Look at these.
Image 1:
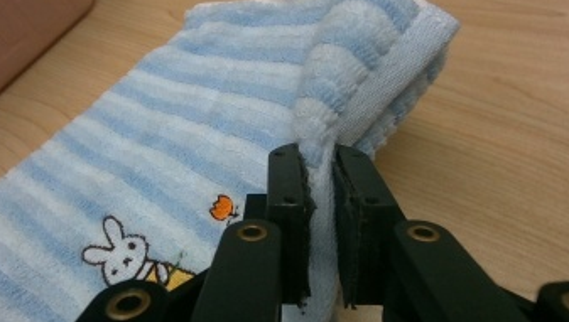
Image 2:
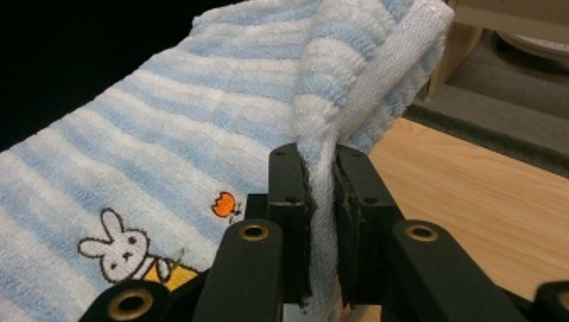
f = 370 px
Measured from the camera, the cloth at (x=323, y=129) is 108 mm away.
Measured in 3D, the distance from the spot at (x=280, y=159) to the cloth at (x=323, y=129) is 18 mm.
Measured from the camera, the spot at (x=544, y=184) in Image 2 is 368 mm away.
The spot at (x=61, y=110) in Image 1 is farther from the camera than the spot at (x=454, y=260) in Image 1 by 145 mm.
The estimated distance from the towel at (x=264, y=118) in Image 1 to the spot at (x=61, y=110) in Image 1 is 136 mm.
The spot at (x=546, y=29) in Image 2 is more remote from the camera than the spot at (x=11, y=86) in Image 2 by 286 mm.
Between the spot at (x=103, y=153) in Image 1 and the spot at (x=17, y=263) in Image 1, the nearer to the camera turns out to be the spot at (x=17, y=263) in Image 1.
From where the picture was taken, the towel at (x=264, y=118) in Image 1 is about 142 mm away.
